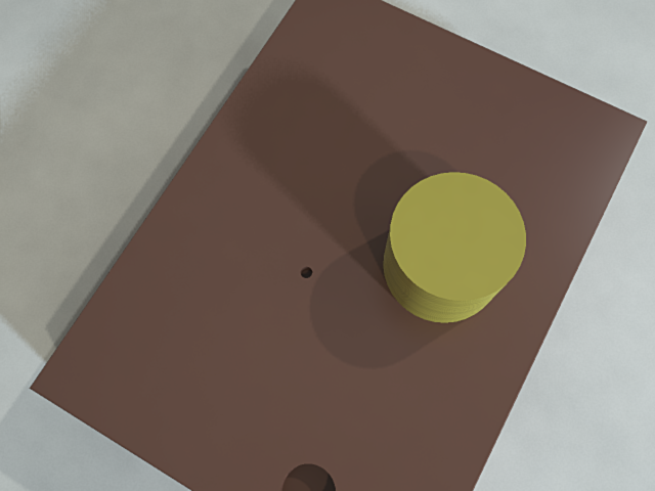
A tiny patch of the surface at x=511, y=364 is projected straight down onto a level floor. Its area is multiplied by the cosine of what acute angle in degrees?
0
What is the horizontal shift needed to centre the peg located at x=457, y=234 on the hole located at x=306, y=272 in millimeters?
53
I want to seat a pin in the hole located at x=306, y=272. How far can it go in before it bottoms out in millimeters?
5
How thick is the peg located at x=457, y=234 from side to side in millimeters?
45
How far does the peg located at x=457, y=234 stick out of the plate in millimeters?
38
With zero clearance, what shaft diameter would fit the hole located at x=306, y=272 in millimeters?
5
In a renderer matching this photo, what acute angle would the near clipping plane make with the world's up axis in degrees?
72
